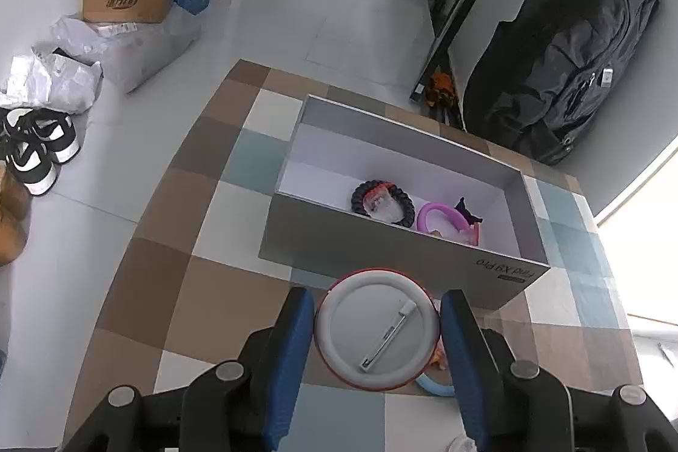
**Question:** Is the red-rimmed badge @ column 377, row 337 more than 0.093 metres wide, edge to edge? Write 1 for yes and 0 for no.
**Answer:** 0

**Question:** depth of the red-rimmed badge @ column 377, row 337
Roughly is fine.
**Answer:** about 0.12 metres

